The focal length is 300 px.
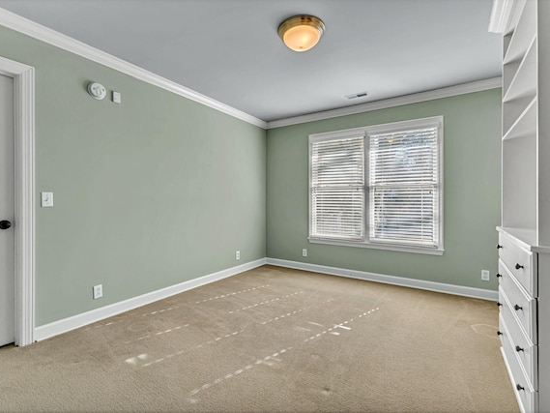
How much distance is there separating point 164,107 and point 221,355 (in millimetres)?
2847

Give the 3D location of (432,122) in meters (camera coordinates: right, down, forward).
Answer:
(2.07, -1.11, 3.92)

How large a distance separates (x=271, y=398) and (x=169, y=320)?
153 centimetres

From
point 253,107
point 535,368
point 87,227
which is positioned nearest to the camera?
point 535,368

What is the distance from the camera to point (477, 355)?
7.51ft

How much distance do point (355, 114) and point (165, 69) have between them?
108 inches

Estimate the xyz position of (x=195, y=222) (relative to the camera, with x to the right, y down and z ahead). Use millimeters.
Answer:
(-1091, 225, 4050)

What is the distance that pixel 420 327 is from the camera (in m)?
2.82

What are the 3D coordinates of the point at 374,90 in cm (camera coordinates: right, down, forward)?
(130, -151, 387)

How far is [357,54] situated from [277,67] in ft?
2.70

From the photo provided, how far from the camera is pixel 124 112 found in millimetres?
3145

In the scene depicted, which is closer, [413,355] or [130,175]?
[413,355]

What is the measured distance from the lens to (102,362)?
2161 mm

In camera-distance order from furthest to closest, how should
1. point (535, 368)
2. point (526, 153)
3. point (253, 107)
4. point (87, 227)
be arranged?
point (253, 107)
point (87, 227)
point (526, 153)
point (535, 368)

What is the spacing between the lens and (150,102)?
341cm

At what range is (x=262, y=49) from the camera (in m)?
2.81

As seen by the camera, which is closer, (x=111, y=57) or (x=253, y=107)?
(x=111, y=57)

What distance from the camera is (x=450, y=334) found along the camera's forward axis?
2669mm

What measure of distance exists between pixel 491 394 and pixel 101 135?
3.76 metres

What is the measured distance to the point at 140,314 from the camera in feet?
10.1

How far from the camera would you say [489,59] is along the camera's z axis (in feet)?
10.0

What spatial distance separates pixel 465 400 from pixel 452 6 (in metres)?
2.69

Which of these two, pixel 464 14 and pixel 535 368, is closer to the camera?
pixel 535 368
